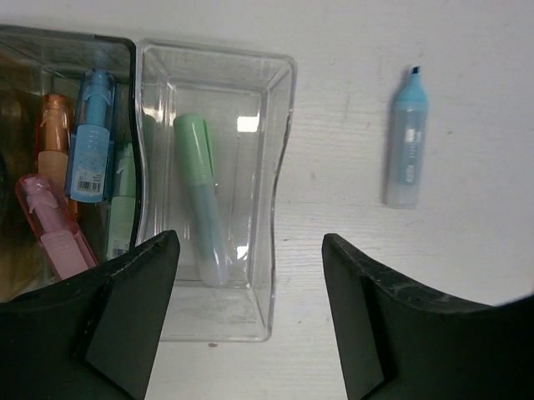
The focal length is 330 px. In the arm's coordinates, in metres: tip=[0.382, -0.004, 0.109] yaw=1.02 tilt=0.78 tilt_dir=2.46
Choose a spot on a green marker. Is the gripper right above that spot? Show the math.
Green marker: pixel (200, 200)
Spot straight below the gripper: (237, 211)
Offset right in the picture ~ -0.025 m
Offset up in the picture ~ 0.010 m
Picture right, in the arm's axes = (cos(yaw), sin(yaw)) = (cos(1.02), sin(1.02)) = (0.523, 0.852)
Picture up, in the arm's axes = (-sin(yaw), cos(yaw)) = (-0.852, 0.523)
Move = offset right * picture right + offset up * picture up = -0.025 * (0.523, 0.852) + 0.010 * (-0.852, 0.523) = (-0.022, -0.016) m
Goal = tip + move = (0.382, -0.004) + (-0.022, -0.016) = (0.360, -0.020) m
Length of the move = sqrt((-0.022)**2 + (-0.016)**2) = 0.027 m
Lined up (within 0.02 m)? 0.027 >= 0.02, so no
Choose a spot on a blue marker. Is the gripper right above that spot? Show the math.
Blue marker: pixel (407, 142)
Spot straight below the gripper: (237, 211)
Offset right in the picture ~ 0.123 m
Offset up in the picture ~ 0.051 m
Picture right, in the arm's axes = (cos(yaw), sin(yaw)) = (cos(1.02), sin(1.02)) = (0.523, 0.852)
Picture up, in the arm's axes = (-sin(yaw), cos(yaw)) = (-0.852, 0.523)
Move = offset right * picture right + offset up * picture up = 0.123 * (0.523, 0.852) + 0.051 * (-0.852, 0.523) = (0.021, 0.131) m
Goal = tip + move = (0.382, -0.004) + (0.021, 0.131) = (0.403, 0.127) m
Length of the move = sqrt(0.021**2 + 0.131**2) = 0.133 m
Lined up (within 0.02 m)? 0.133 >= 0.02, so no
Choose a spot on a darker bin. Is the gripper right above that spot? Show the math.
Darker bin: pixel (74, 35)
Spot straight below the gripper: (237, 211)
Offset right in the picture ~ -0.081 m
Offset up in the picture ~ 0.096 m
Picture right, in the arm's axes = (cos(yaw), sin(yaw)) = (cos(1.02), sin(1.02)) = (0.523, 0.852)
Picture up, in the arm's axes = (-sin(yaw), cos(yaw)) = (-0.852, 0.523)
Move = offset right * picture right + offset up * picture up = -0.081 * (0.523, 0.852) + 0.096 * (-0.852, 0.523) = (-0.124, -0.019) m
Goal = tip + move = (0.382, -0.004) + (-0.124, -0.019) = (0.258, -0.023) m
Length of the move = sqrt((-0.124)**2 + (-0.019)**2) = 0.125 m
Lined up (within 0.02 m)? 0.125 >= 0.02, so no
